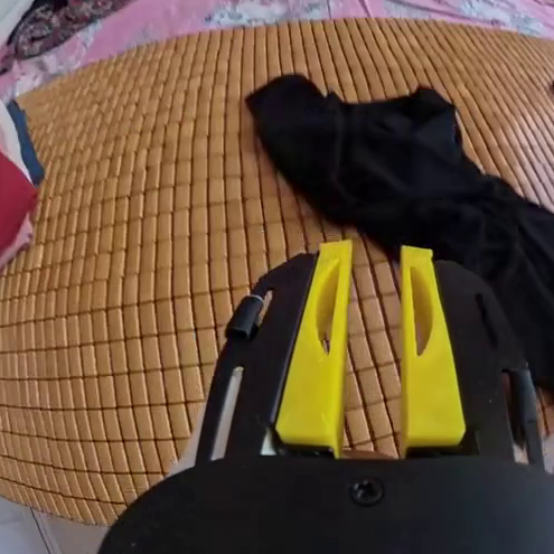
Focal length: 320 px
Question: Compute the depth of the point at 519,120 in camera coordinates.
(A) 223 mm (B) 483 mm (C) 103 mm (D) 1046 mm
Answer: (B)

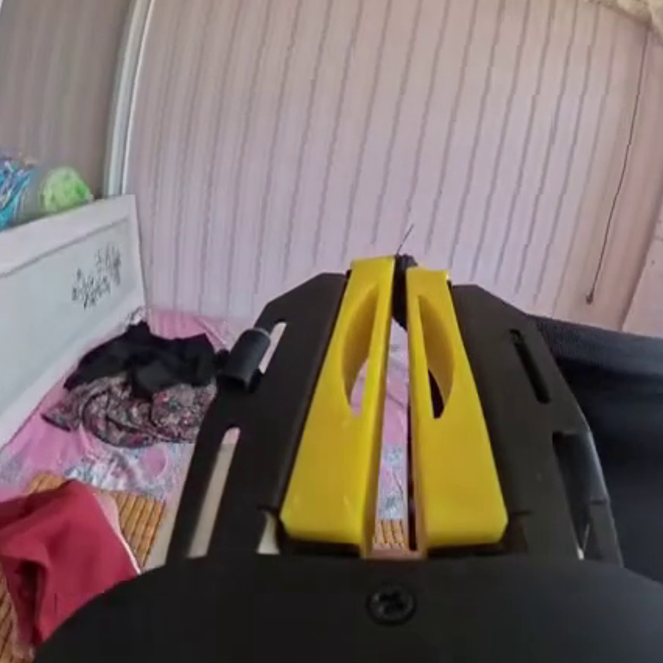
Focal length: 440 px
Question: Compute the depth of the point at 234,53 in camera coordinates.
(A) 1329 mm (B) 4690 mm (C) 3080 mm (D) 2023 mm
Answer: (D)

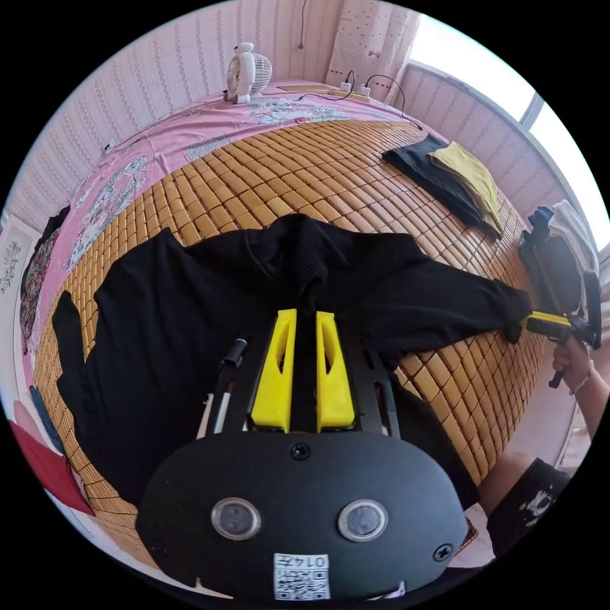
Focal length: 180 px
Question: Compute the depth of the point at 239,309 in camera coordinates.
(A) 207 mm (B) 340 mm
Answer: (A)

